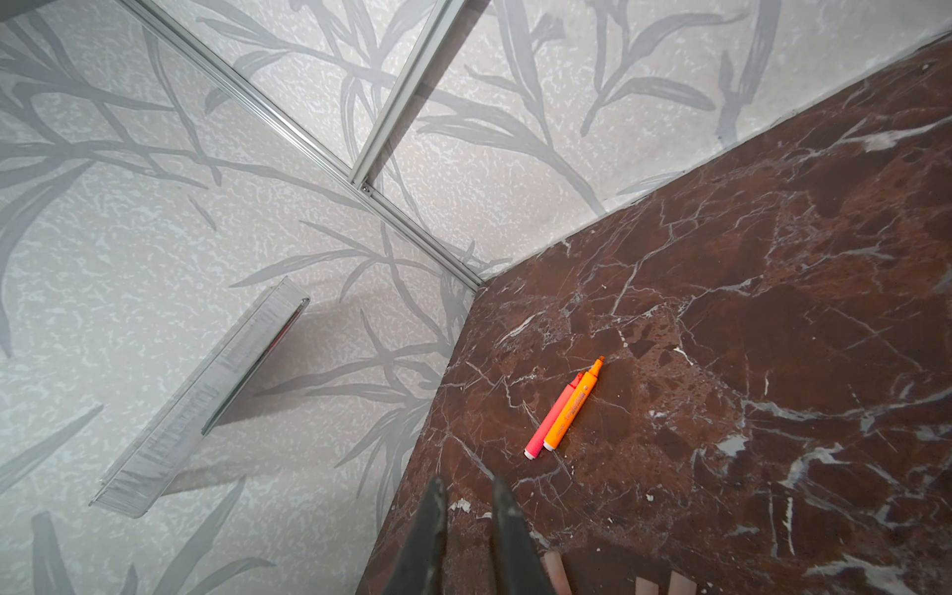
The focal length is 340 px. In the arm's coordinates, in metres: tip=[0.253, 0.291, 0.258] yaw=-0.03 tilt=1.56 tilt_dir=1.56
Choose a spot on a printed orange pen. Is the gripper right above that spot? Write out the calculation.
Printed orange pen: pixel (590, 379)
Spot straight below the gripper: below the image
Gap right in the image ~ -0.040 m
Gap up in the image ~ 0.253 m
Image right, in the arm's axes = (cos(yaw), sin(yaw)) = (cos(-0.03), sin(-0.03)) = (1.000, -0.030)
Image up, in the arm's axes = (-sin(yaw), cos(yaw)) = (0.030, 1.000)
Move = gap right * image right + gap up * image up = -0.040 * (1.000, -0.030) + 0.253 * (0.030, 1.000) = (-0.032, 0.254) m
Target = tip + move = (0.253, 0.291) + (-0.032, 0.254) = (0.221, 0.545) m
Length of the move = sqrt((-0.032)**2 + 0.254**2) = 0.256 m
Lined up (within 0.02 m)? 0.256 >= 0.02, so no
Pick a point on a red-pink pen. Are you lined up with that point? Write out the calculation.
Red-pink pen: pixel (533, 447)
Spot straight below the gripper: below the image
Gap right in the image ~ -0.141 m
Gap up in the image ~ 0.224 m
Image right, in the arm's axes = (cos(yaw), sin(yaw)) = (cos(-0.03), sin(-0.03)) = (1.000, -0.030)
Image up, in the arm's axes = (-sin(yaw), cos(yaw)) = (0.030, 1.000)
Move = gap right * image right + gap up * image up = -0.141 * (1.000, -0.030) + 0.224 * (0.030, 1.000) = (-0.134, 0.228) m
Target = tip + move = (0.253, 0.291) + (-0.134, 0.228) = (0.119, 0.519) m
Length of the move = sqrt((-0.134)**2 + 0.228**2) = 0.264 m
Lined up (within 0.02 m)? 0.264 >= 0.02, so no
